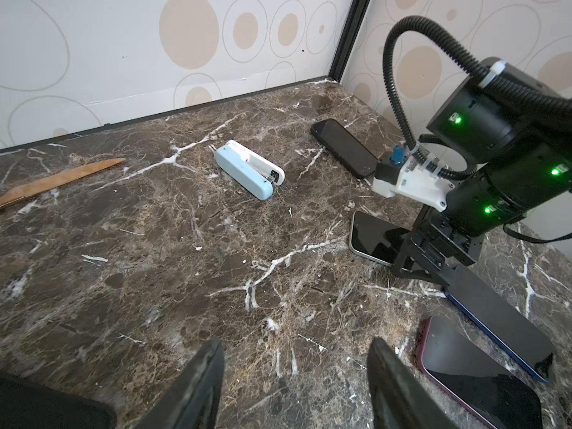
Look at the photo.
> I wonder which is closer to the gripper fingertips, the thin wooden knife or the pale blue stapler.
the pale blue stapler
> Please report the distance between the fingertips and the black phone case @ (360, 174). Answer in millimeters.
381 millimeters
